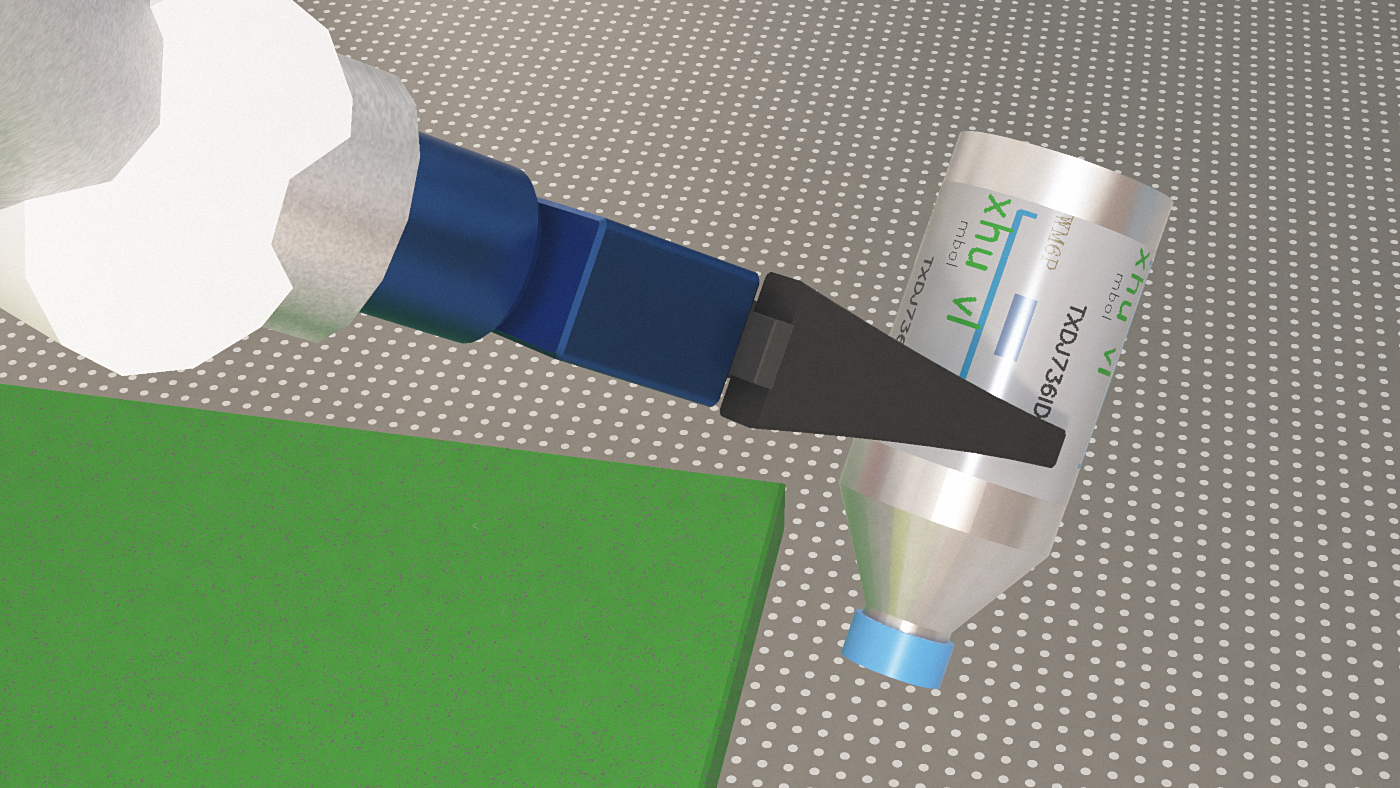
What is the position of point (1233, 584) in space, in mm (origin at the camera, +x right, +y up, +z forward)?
(497, -178, 2048)

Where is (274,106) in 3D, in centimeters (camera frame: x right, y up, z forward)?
(-8.8, 5.9, 45.2)

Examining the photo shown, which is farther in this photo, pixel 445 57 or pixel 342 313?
pixel 445 57

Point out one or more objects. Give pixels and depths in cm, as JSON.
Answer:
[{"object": "bottle", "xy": [1023, 335], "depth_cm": 59.6}]

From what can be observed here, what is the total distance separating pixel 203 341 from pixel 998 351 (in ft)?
0.750

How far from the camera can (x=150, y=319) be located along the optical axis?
0.449 meters

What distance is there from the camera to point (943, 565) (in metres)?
0.605

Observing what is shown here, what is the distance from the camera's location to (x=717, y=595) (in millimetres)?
886

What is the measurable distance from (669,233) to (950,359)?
1.929 metres

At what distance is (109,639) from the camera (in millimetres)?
867

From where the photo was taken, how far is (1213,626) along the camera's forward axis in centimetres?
200.4

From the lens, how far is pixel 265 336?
7.752 ft

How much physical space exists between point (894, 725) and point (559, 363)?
2.011ft

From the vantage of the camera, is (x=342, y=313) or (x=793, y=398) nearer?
(x=342, y=313)

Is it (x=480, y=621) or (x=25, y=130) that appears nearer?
(x=25, y=130)

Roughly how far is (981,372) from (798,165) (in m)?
2.055

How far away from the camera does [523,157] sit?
2.650 meters

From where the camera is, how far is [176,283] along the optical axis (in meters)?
0.450
